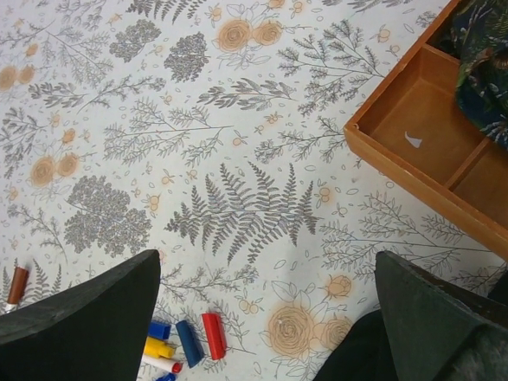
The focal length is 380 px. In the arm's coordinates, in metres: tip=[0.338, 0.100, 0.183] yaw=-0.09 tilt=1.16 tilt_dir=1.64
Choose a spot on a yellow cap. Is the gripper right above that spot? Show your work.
Yellow cap: pixel (157, 350)
Where the gripper would land: (342, 282)
Gap right in the picture: about -0.170 m
Gap up in the picture: about -0.061 m
Picture right, in the arm's axes = (cos(yaw), sin(yaw)) = (cos(-0.09), sin(-0.09)) = (0.996, -0.090)
Picture up, in the arm's axes = (-sin(yaw), cos(yaw)) = (0.090, 0.996)
Move = gap right * picture right + gap up * picture up = -0.170 * (0.996, -0.090) + (-0.061) * (0.090, 0.996) = (-0.175, -0.045) m
Goal = tip + move = (0.338, 0.100) + (-0.175, -0.045) = (0.163, 0.055) m
Length of the move = sqrt((-0.175)^2 + (-0.045)^2) = 0.181 m
Lined up (within 0.02 m)? 0.181 >= 0.02, so no
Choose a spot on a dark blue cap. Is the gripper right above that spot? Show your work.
Dark blue cap: pixel (190, 344)
Where the gripper would land: (342, 282)
Gap right in the picture: about -0.137 m
Gap up in the picture: about -0.054 m
Picture right, in the arm's axes = (cos(yaw), sin(yaw)) = (cos(-0.09), sin(-0.09)) = (0.996, -0.090)
Picture up, in the arm's axes = (-sin(yaw), cos(yaw)) = (0.090, 0.996)
Move = gap right * picture right + gap up * picture up = -0.137 * (0.996, -0.090) + (-0.054) * (0.090, 0.996) = (-0.141, -0.041) m
Goal = tip + move = (0.338, 0.100) + (-0.141, -0.041) = (0.197, 0.059) m
Length of the move = sqrt((-0.141)^2 + (-0.041)^2) = 0.147 m
Lined up (within 0.02 m)? 0.147 >= 0.02, so no
